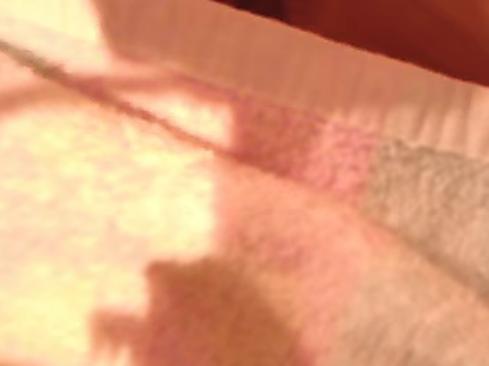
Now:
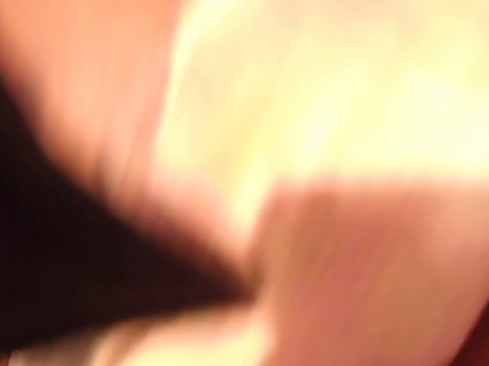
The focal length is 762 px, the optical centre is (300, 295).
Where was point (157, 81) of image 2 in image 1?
out of view
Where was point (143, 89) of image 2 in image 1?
out of view
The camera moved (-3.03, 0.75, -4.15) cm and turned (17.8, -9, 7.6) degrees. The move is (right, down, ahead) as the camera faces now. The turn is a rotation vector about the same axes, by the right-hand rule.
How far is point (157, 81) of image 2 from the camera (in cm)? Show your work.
Match in image 1: out of view, so can't triangulate
Depth by eye ≈ 24.9 cm
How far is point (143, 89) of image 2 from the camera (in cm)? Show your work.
Match in image 1: out of view, so can't triangulate
Depth by eye ≈ 25.0 cm
